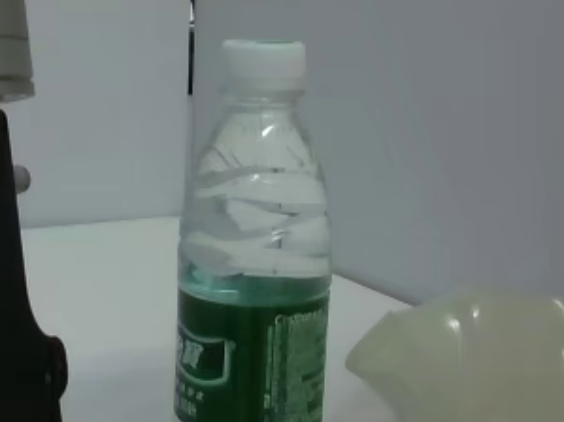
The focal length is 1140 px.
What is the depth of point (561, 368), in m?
0.516
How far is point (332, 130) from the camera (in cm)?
77.3
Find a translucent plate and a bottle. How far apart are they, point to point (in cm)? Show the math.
Translucent plate: pixel (483, 375), depth ≈ 51.0 cm
Bottle: pixel (257, 221), depth ≈ 41.8 cm
Difference across the image ≈ 13.1 cm
Depth difference = 51.0 − 41.8 = 9.2 cm
Straight-line distance = √(difference across the image² + depth difference²) = √(13.1² + 9.2²) = 16.0 cm
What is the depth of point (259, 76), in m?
0.418
